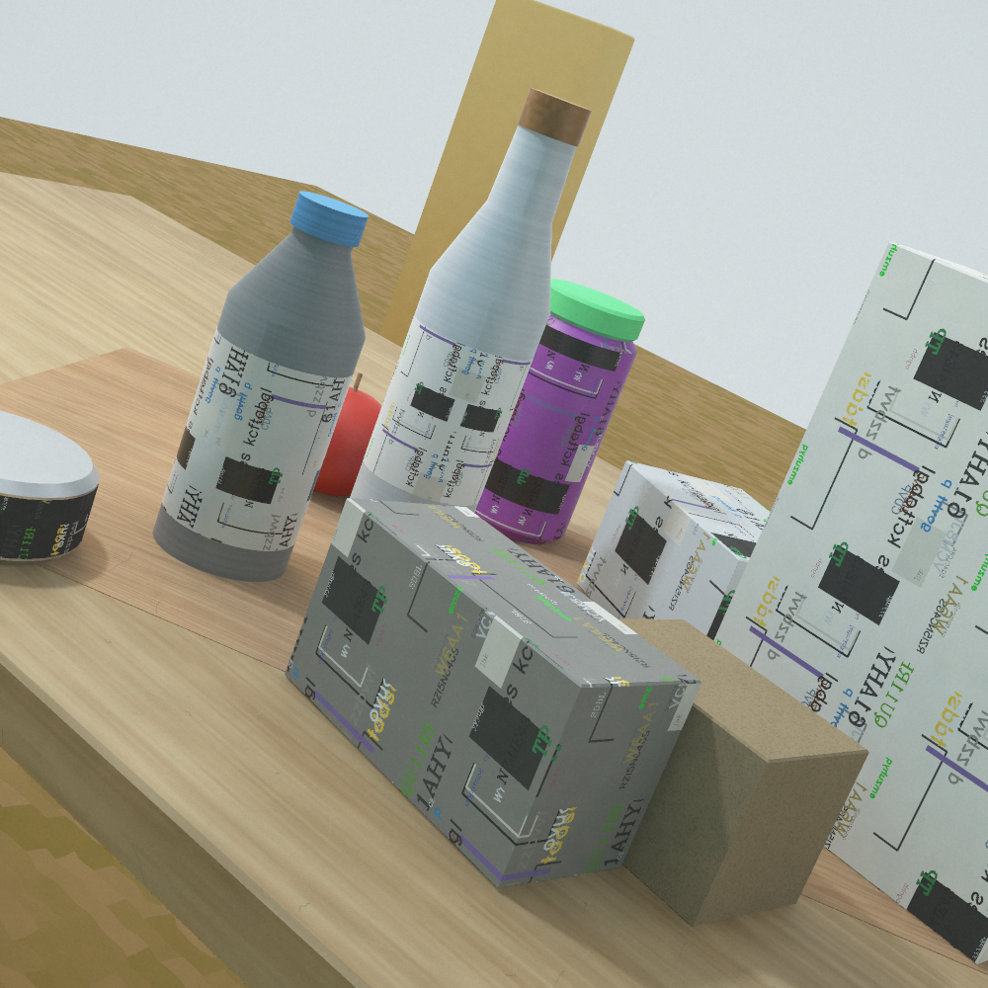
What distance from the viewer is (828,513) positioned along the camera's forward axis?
1.977 ft

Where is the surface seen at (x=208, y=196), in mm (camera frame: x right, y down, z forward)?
(-1051, -1098, 5503)

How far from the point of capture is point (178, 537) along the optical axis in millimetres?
633

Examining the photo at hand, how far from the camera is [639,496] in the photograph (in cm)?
75.5

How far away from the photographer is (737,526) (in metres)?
0.73

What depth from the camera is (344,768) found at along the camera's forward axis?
518 mm

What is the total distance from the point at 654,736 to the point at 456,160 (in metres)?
3.42

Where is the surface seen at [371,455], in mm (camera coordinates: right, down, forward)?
(-58, -18, 712)

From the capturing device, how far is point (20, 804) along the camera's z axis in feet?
5.03

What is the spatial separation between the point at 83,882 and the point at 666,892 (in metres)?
1.08

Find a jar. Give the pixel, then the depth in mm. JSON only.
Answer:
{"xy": [560, 414], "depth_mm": 799}

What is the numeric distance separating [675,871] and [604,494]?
1.638 ft

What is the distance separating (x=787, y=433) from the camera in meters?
5.19

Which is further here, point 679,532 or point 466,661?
point 679,532

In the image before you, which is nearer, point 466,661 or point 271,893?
point 271,893

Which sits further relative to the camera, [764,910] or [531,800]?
[764,910]

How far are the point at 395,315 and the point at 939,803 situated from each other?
3429mm

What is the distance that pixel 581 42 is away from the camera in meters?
3.55
